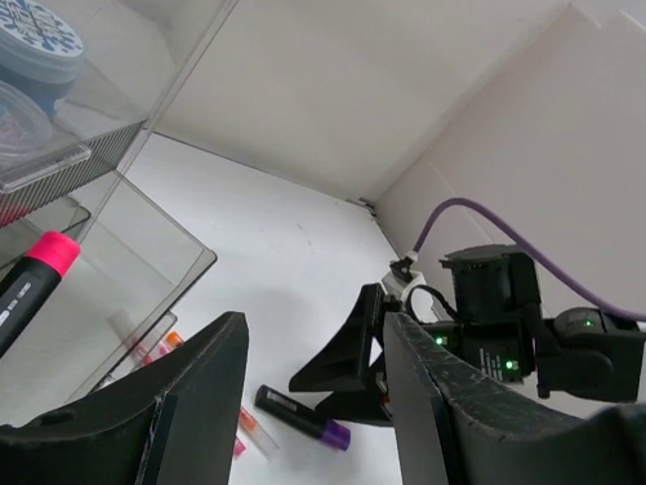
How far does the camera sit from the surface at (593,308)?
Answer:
It's roughly 40.6 cm from the lens.
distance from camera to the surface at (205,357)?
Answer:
About 10.4 cm from the camera.
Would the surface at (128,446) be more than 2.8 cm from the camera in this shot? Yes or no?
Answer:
Yes
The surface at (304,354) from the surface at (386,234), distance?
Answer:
Best guess: 48.8 cm.
